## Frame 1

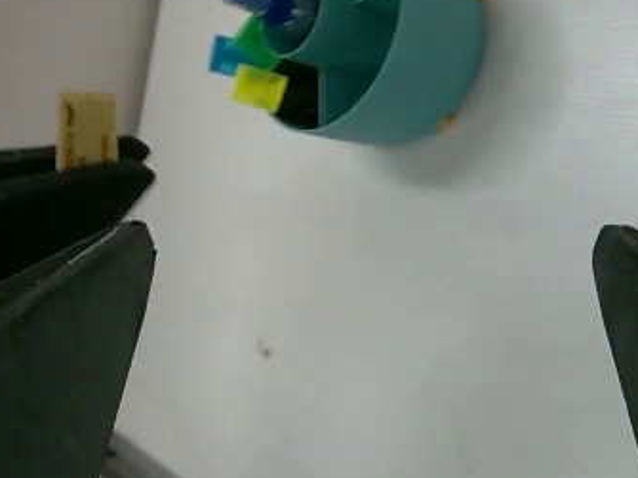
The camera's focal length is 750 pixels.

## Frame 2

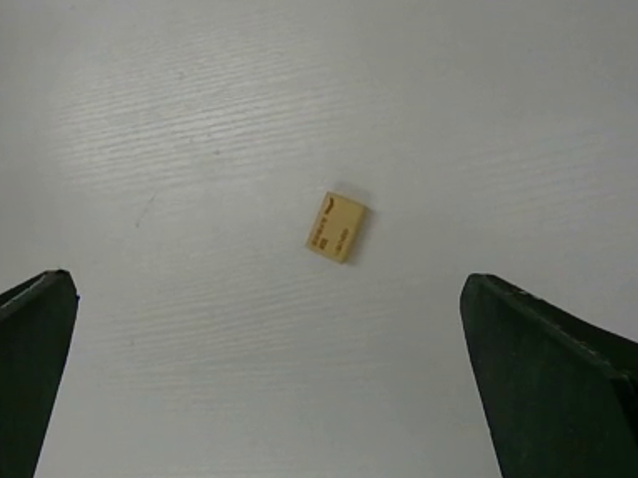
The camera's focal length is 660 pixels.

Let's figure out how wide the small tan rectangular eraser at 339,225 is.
0.023 meters
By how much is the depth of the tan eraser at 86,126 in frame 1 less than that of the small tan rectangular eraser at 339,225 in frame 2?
0.052 meters
